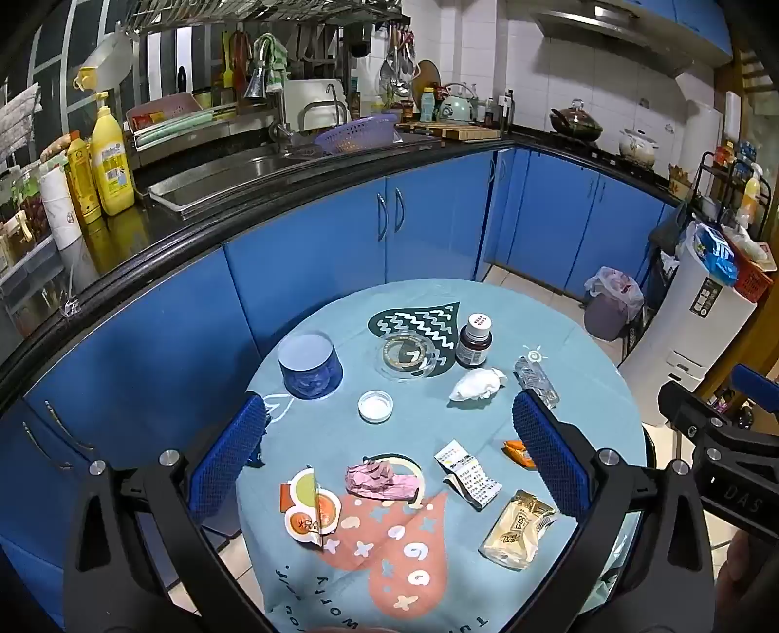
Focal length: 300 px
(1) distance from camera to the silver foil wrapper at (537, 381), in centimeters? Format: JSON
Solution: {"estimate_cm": 37.2}
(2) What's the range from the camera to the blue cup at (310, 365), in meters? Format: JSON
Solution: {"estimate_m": 0.332}
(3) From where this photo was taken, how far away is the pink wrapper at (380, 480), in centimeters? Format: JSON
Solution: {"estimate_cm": 26.0}
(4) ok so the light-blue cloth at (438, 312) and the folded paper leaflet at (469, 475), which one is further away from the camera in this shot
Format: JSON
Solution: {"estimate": "light-blue cloth"}
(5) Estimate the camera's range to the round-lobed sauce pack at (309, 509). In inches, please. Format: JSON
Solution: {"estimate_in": 8.6}
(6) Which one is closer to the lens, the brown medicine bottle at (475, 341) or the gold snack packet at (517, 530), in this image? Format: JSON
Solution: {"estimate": "gold snack packet"}
